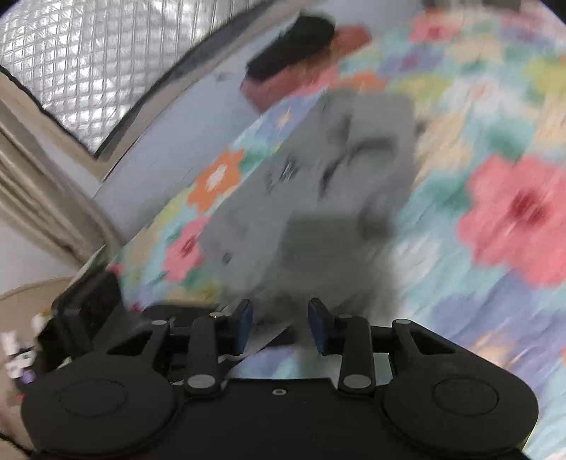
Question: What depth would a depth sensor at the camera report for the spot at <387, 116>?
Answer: The distance between the camera and the spot at <387, 116> comes out to 35.4 cm.

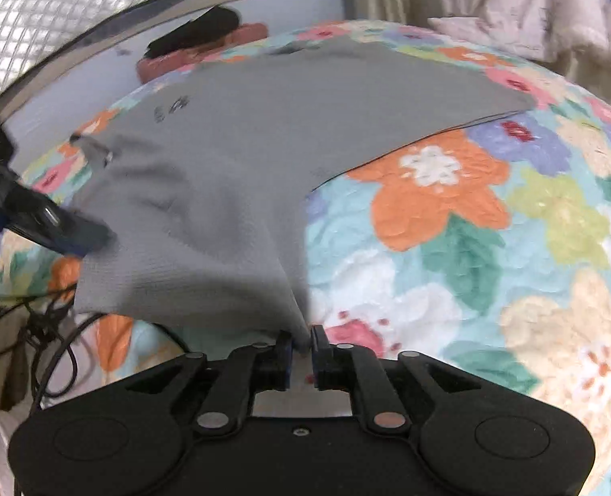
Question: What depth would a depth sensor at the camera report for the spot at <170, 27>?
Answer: The distance between the camera and the spot at <170, 27> comes out to 83.7 cm.

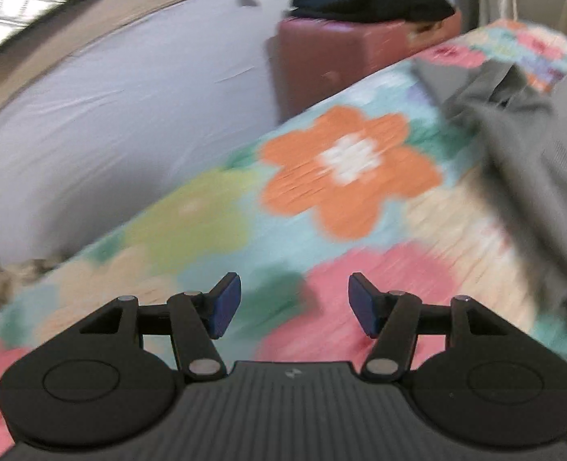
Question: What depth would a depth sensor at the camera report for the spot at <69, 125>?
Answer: The distance between the camera and the spot at <69, 125> comes out to 48.2 cm.

